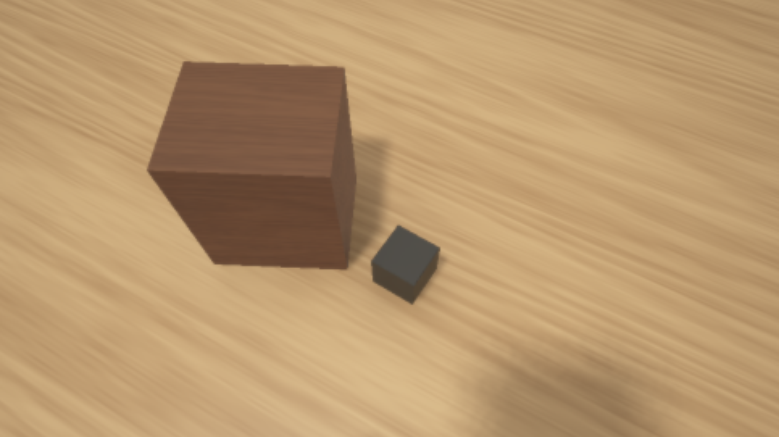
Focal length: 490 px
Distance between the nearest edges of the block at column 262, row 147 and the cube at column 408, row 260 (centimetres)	1.4
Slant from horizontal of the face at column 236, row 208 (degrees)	90
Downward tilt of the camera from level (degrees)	58
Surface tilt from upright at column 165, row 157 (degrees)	90
